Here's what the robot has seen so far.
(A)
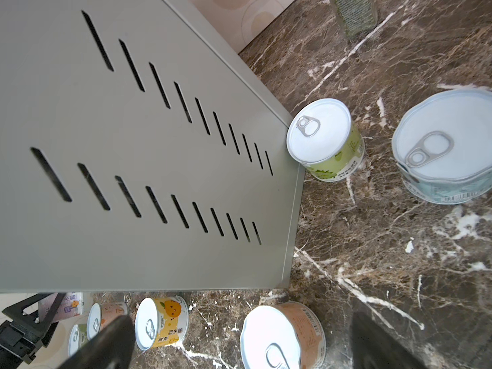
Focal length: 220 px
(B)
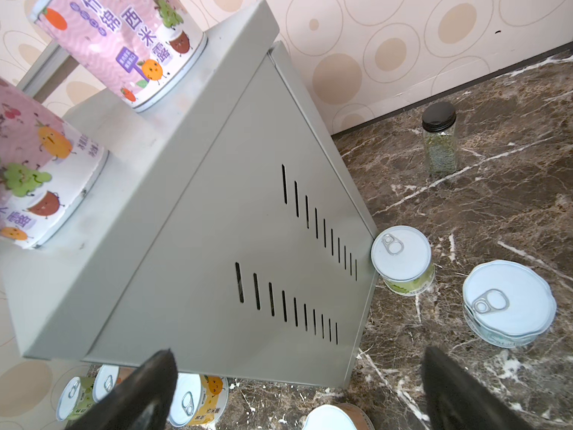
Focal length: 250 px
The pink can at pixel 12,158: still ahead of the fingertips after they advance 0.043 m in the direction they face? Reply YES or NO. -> YES
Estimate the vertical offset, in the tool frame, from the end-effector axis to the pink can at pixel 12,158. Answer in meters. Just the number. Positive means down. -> -0.056
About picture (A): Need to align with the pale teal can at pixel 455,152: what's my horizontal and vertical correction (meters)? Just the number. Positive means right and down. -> [0.167, -0.039]
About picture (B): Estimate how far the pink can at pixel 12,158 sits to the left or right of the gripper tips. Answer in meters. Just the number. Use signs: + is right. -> -0.138
